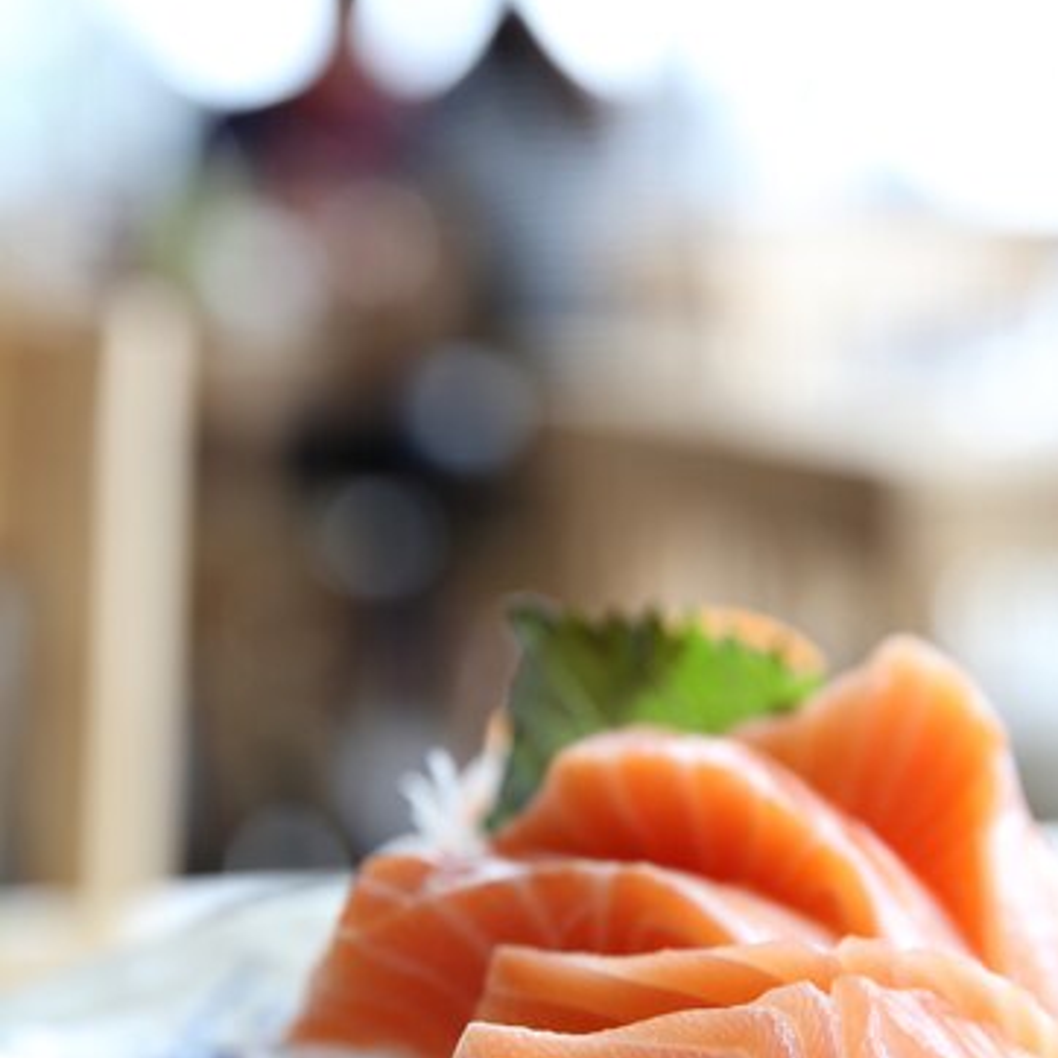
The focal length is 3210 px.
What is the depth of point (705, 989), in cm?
31.9
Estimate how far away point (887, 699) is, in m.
0.380
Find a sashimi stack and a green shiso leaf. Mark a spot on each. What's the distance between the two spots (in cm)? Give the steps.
Sashimi stack: pixel (749, 1006), depth ~ 30.3 cm
Green shiso leaf: pixel (626, 685), depth ~ 42.1 cm
Gap across the image ~ 3.7 cm
Depth gap = 42.1 - 30.3 = 11.8 cm
Straight-line distance = sqrt(gap across the image**2 + depth gap**2) = sqrt(3.7**2 + 11.8**2) = 12.4 cm
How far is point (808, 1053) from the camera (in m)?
0.299
